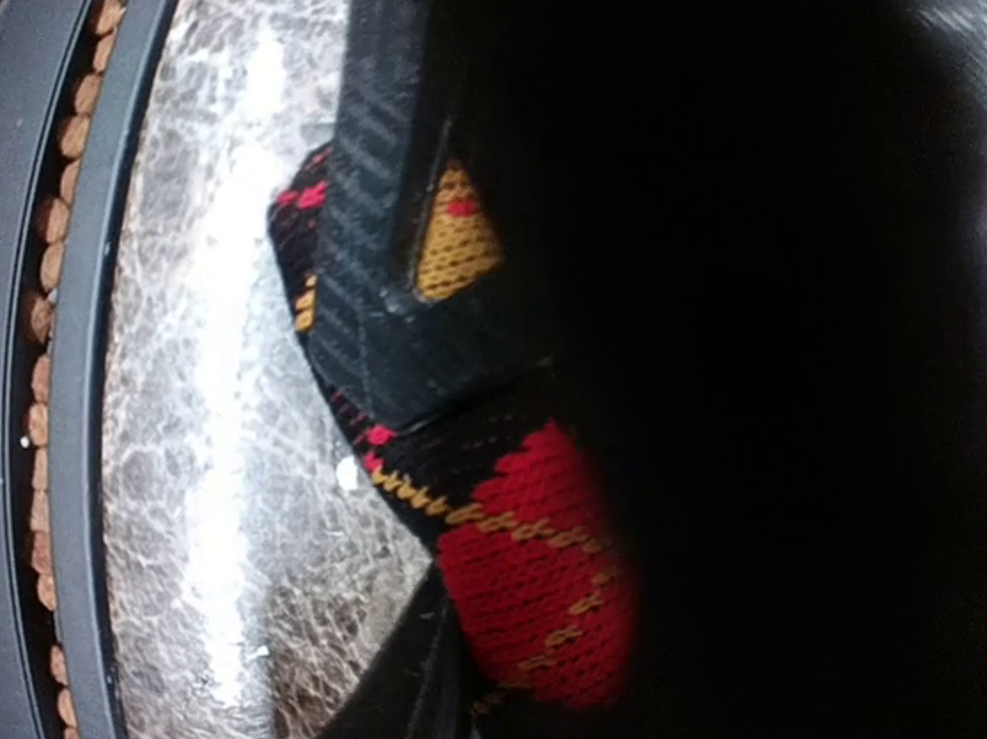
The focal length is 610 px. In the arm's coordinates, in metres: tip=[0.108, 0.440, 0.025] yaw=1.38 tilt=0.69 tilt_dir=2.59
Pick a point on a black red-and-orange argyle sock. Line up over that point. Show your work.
Black red-and-orange argyle sock: at (489, 482)
Spot straight below the gripper: (548, 577)
Error right in the picture ≈ -0.010 m
Error up in the picture ≈ 0.015 m
Picture right, in the arm's axes = (cos(yaw), sin(yaw)) = (cos(1.38), sin(1.38)) = (0.190, 0.982)
Picture up, in the arm's axes = (-sin(yaw), cos(yaw)) = (-0.982, 0.190)
Move = error right * picture right + error up * picture up = -0.010 * (0.190, 0.982) + 0.015 * (-0.982, 0.190) = (-0.017, -0.007) m
Target = tip + move = (0.108, 0.440) + (-0.017, -0.007) = (0.091, 0.433) m
Length of the move = sqrt((-0.017)^2 + (-0.007)^2) = 0.018 m
Lined up already (within 0.02 m)? 0.018 < 0.02, so yes
